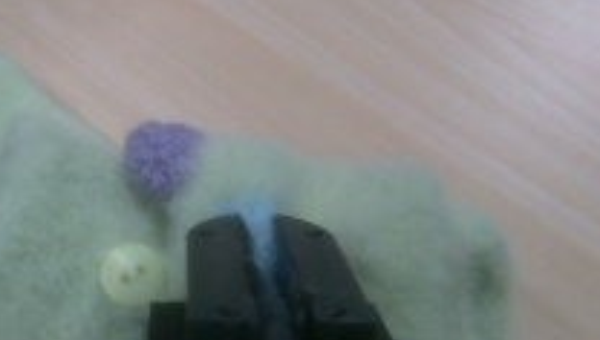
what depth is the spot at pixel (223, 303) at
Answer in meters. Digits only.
0.076
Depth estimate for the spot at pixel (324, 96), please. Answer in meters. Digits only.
0.222
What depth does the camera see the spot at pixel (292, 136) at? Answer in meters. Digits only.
0.209
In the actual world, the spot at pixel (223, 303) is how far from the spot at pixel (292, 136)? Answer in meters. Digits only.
0.136
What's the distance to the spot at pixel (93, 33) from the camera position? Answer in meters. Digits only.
0.230
